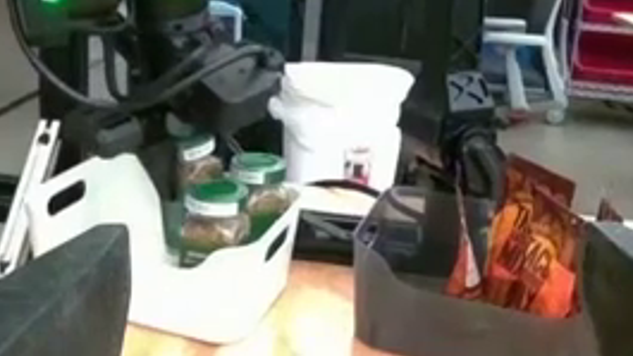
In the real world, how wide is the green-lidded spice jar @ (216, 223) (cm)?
~4.8 cm
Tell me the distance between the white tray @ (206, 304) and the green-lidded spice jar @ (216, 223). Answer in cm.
~6.0 cm
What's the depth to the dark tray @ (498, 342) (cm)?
~53.3 cm
